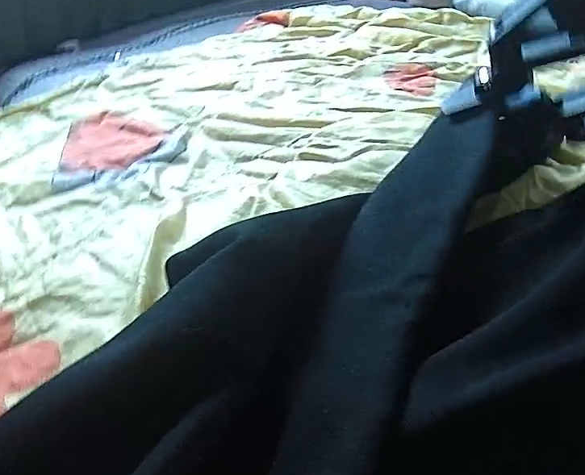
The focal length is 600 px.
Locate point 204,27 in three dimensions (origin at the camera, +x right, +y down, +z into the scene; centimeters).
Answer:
(-17.4, -43.5, 116.9)

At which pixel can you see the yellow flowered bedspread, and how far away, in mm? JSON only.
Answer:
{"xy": [14, 225], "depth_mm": 358}

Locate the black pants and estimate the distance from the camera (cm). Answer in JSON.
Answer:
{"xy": [215, 386], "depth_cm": 16.4}

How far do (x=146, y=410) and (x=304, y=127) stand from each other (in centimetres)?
29.9

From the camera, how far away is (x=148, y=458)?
0.482 ft

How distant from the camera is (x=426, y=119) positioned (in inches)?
16.20

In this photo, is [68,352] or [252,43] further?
[252,43]

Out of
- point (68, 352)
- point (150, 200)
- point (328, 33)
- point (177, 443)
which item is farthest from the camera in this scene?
point (328, 33)

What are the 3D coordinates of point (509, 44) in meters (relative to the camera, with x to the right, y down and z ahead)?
(0.090, -0.085, 0.234)

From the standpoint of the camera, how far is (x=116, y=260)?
293 millimetres

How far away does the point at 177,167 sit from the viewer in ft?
1.29

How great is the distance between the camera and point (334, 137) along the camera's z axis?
39.8cm

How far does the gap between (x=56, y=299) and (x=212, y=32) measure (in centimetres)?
88.0

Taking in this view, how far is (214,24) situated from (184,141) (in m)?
0.82

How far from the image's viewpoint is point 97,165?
0.42 metres

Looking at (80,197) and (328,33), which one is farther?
(328,33)

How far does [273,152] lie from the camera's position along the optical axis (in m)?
0.39

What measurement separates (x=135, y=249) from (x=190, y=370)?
0.488 ft

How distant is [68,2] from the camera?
128.1cm
